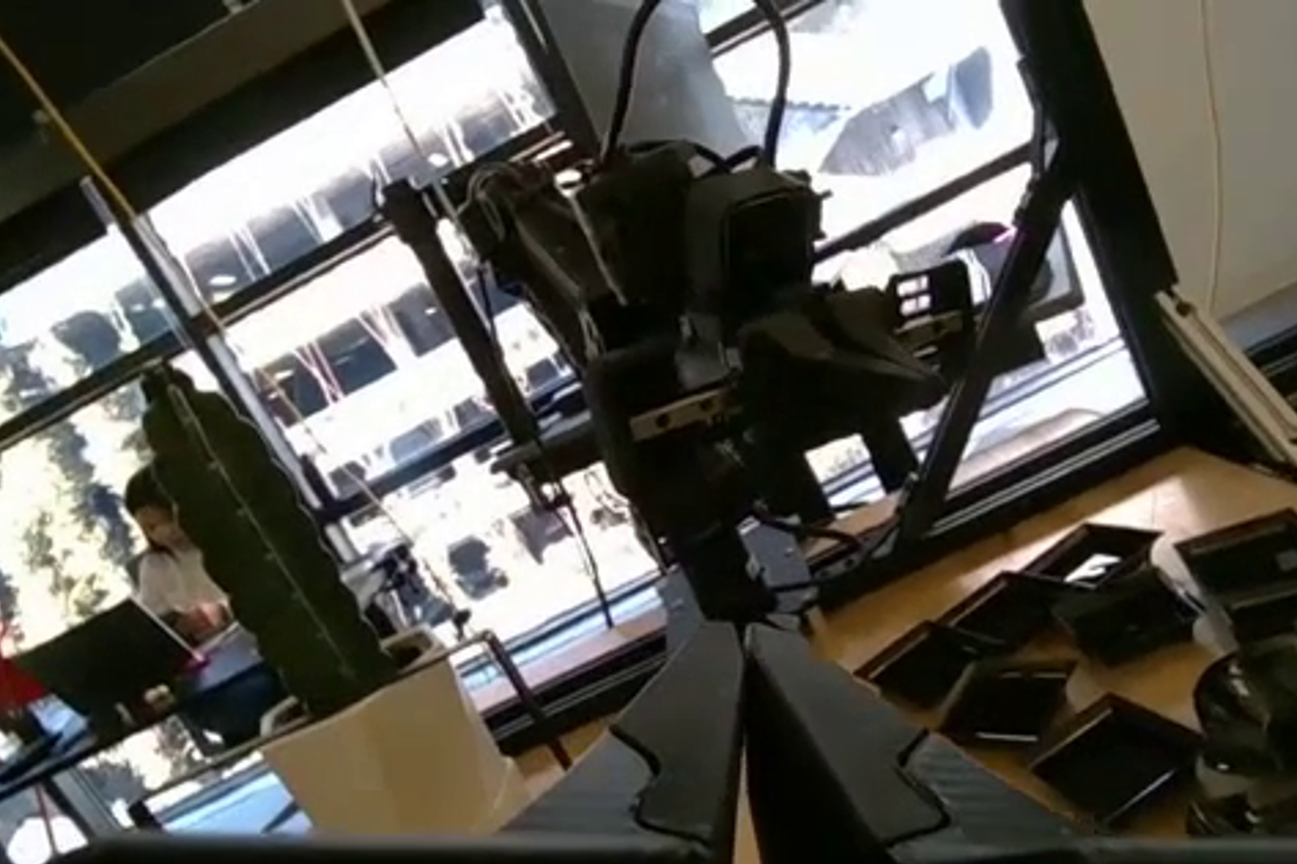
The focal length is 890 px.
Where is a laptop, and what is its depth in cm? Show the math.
Location: (116, 656)
Endpoints: (52, 691), (169, 630)
Span in the image = √((169 − 52)² + (691 − 630)²) = 132 px
Real span ≈ 32.3 cm
Distance from the camera = focal length × real span ÷ span in the image = 890 × 32.3 ÷ 132 = 217.8 cm
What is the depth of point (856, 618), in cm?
64.2
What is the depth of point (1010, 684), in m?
0.466
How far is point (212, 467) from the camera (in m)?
0.520
